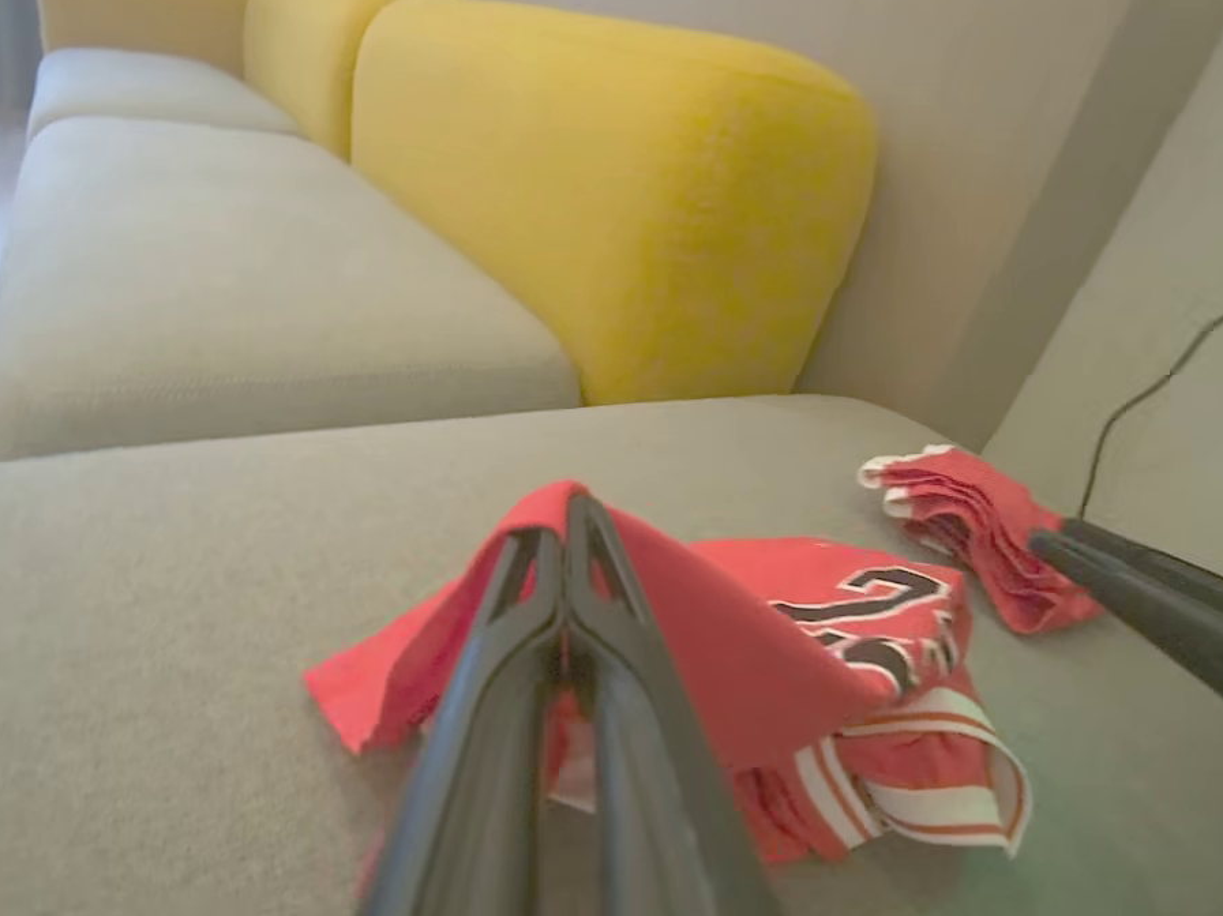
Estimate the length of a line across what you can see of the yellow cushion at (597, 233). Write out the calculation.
Real span ≈ 40.7 cm
Endpoints: (577, 367), (630, 22)
Apparent span = √((630 − 577)² + (367 − 22)²) = 349 px
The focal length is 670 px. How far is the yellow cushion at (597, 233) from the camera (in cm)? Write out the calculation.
Distance = focal length × real span / apparent span = 670 × 40.7 / 349 = 78.1 cm
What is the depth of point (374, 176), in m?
1.38
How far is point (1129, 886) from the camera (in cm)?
29.2
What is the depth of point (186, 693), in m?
0.26
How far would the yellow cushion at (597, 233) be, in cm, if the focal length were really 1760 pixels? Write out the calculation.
Distance = focal length × real span / apparent span = 1760 × 40.7 / 349 = 205.2 cm
